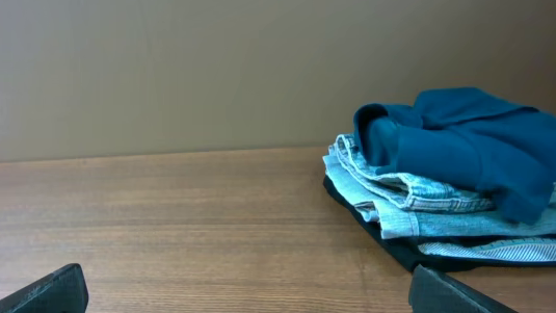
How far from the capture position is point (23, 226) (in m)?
0.452

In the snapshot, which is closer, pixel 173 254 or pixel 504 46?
pixel 173 254

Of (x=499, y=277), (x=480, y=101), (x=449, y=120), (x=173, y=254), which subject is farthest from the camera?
(x=480, y=101)

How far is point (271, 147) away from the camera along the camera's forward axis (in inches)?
25.19

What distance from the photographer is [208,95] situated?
594mm

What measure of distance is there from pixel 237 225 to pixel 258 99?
0.831ft

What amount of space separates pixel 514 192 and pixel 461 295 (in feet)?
0.931

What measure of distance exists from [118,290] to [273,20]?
436 mm

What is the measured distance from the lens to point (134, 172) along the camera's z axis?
0.584 meters

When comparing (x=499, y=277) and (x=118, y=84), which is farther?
(x=118, y=84)

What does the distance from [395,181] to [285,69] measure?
0.987 feet

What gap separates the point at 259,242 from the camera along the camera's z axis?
1.295ft

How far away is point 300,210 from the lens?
450mm

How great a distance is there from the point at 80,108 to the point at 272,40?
0.381m

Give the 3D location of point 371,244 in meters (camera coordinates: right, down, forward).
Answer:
(0.103, 0.098, 0.382)

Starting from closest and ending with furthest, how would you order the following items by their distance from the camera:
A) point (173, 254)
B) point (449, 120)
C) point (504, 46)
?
point (173, 254) → point (449, 120) → point (504, 46)

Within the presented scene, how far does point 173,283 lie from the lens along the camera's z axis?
34.3 centimetres

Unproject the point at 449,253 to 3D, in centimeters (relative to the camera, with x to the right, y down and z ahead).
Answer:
(16.1, 9.2, 32.8)

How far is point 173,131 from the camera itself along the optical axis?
62.8 cm

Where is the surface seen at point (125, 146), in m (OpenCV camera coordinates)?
(-0.302, -0.020, 0.645)

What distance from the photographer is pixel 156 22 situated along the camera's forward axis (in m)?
0.537

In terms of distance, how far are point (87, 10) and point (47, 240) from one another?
367 mm
